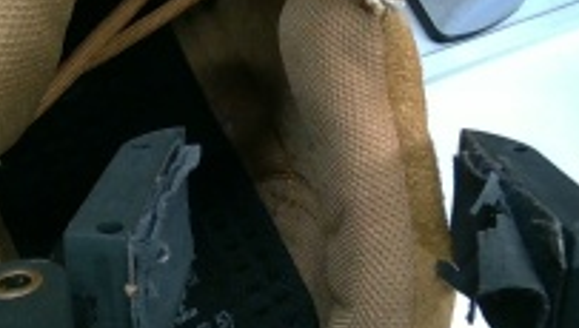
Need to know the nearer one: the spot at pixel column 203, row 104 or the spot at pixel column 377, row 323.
The spot at pixel column 377, row 323 sits closer.
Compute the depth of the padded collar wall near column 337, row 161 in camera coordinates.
The camera is 11.1 centimeters from the padded collar wall near column 337, row 161.
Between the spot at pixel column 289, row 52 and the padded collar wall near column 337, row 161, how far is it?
I'd say 2.4 centimeters.
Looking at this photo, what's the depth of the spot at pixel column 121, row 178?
About 8.5 centimeters.
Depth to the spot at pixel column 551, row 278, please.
Roughly 7.7 centimeters from the viewpoint.
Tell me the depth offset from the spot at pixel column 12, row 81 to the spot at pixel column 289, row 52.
I'd say 3.3 centimeters.
